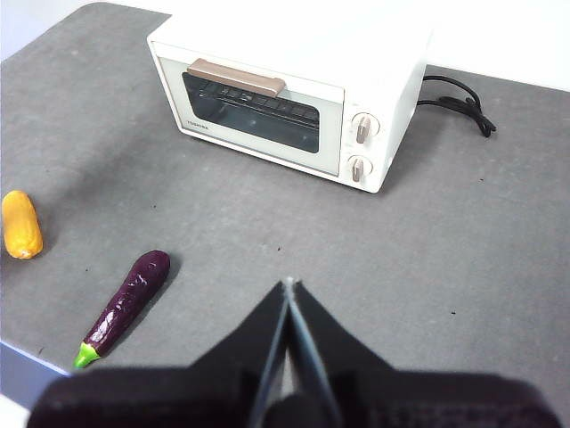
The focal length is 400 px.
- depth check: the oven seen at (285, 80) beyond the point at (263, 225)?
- no
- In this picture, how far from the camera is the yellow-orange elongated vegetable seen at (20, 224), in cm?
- 58.2 cm
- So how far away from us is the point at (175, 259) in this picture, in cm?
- 58.4 cm
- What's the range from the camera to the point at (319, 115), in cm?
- 54.3 cm
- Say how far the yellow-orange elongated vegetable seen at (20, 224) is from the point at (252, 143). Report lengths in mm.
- 361 mm
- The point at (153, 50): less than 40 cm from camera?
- no
